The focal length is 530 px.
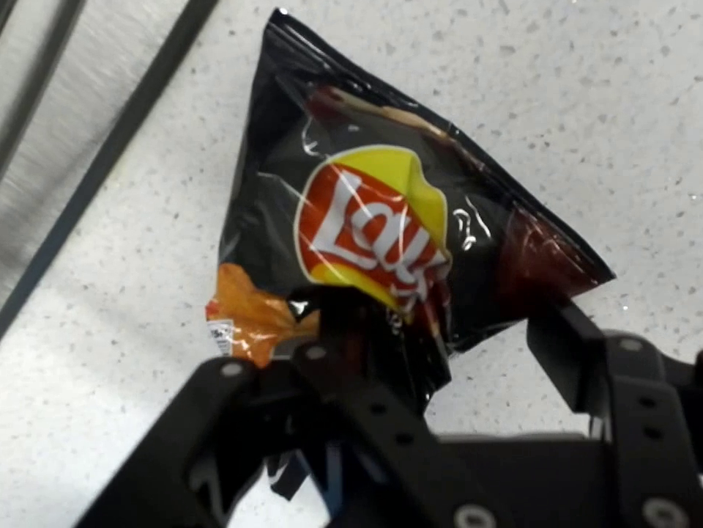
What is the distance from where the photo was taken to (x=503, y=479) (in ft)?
0.284

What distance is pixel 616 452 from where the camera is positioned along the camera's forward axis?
83mm

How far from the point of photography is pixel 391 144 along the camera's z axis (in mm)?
139

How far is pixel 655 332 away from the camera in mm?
200

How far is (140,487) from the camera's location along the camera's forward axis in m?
0.084

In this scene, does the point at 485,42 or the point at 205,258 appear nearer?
the point at 485,42

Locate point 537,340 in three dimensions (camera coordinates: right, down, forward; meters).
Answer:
(0.053, 0.022, 0.153)

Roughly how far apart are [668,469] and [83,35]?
182 millimetres

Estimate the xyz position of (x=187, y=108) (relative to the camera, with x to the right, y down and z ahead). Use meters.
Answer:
(-0.054, -0.051, 0.173)

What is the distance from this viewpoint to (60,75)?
168mm

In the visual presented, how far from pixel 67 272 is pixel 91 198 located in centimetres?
3.7

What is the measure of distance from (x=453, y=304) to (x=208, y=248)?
96mm

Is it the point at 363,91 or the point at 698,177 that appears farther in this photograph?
the point at 698,177

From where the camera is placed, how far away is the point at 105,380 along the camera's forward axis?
0.234m

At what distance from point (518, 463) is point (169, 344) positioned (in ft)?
0.548

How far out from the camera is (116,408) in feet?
0.792

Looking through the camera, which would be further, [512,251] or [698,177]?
[698,177]

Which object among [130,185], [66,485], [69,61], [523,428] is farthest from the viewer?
[66,485]

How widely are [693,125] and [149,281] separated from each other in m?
0.194

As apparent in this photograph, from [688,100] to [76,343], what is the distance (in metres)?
0.241

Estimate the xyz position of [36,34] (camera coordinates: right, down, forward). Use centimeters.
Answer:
(-9.9, -7.2, 16.6)

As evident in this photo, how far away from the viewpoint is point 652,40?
0.504 ft

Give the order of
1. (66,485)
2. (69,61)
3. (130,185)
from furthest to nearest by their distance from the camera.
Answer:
(66,485) > (130,185) > (69,61)
